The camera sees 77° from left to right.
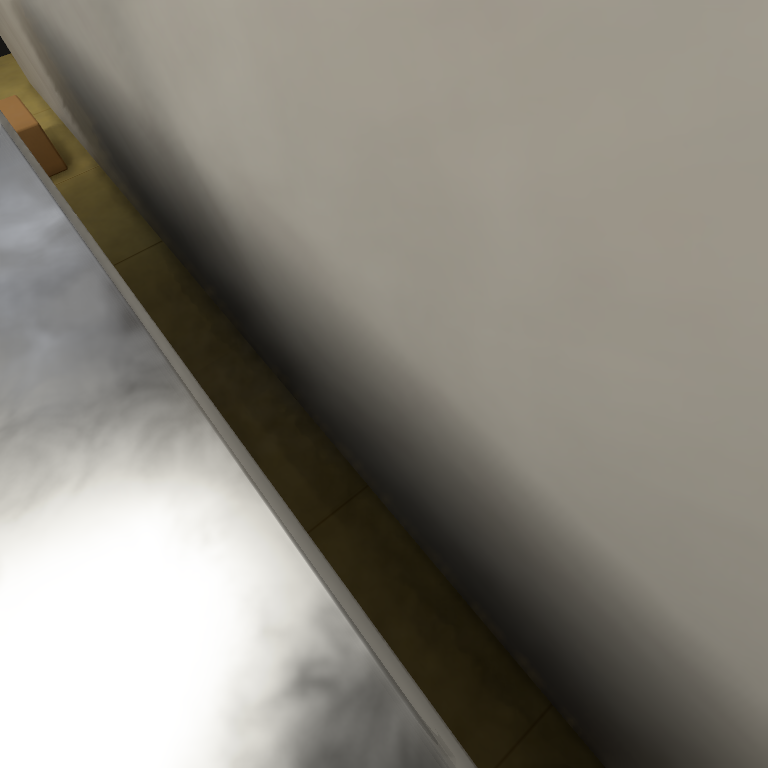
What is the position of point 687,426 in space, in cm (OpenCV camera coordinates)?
(17.2, 2.4, 27.5)

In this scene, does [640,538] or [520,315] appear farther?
[640,538]

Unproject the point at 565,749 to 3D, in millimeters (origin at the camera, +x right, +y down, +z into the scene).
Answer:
(350, 706, 937)

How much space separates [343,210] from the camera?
0.46 metres

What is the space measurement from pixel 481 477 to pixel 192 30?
577mm

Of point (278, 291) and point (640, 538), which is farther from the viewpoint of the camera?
point (278, 291)

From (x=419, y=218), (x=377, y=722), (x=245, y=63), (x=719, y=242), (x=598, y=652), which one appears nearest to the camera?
(x=719, y=242)

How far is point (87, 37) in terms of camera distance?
2.925 ft

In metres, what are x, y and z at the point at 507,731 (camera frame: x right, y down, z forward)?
(0.243, 0.684, 0.955)

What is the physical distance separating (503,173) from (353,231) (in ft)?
0.72

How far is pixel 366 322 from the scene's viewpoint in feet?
1.92

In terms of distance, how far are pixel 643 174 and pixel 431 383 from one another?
339mm

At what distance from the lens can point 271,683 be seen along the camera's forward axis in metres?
0.24

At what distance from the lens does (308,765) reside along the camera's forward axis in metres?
0.22

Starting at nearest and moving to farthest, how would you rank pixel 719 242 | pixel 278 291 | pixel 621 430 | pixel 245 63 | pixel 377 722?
pixel 719 242
pixel 377 722
pixel 621 430
pixel 245 63
pixel 278 291

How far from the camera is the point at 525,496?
505 millimetres

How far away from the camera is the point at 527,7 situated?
211mm

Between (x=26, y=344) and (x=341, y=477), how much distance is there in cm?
93.9

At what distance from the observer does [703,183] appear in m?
0.20

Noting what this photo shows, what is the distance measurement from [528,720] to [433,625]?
24.7cm

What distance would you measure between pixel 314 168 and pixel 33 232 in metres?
0.26

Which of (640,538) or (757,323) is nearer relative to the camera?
(757,323)

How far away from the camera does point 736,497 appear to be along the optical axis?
276 mm
